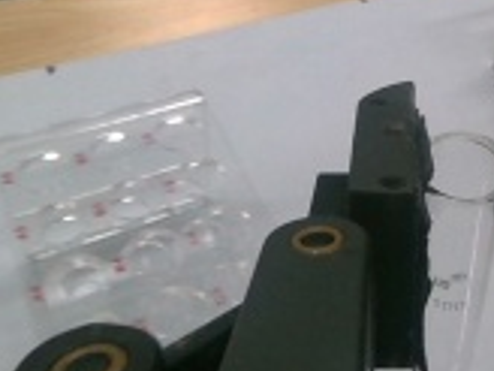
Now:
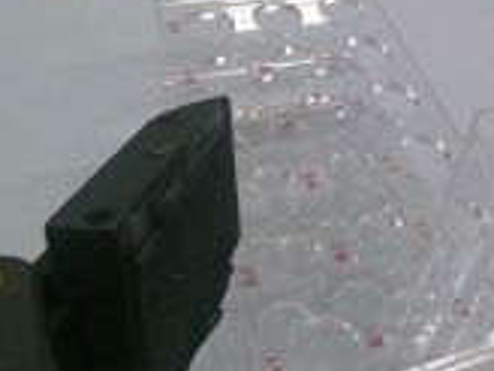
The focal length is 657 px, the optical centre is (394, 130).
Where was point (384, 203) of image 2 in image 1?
hidden
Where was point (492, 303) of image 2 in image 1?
out of view
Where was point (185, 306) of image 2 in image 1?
on the gripper
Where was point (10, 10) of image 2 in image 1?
out of view
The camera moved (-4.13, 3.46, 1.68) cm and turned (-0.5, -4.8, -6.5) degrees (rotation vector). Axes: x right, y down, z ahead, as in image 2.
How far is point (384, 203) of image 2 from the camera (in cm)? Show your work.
Match in image 1: hidden, so can't triangulate
Depth ≈ 18.6 cm
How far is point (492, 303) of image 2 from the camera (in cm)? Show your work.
Match in image 1: out of view, so can't triangulate
Depth ≈ 16.7 cm
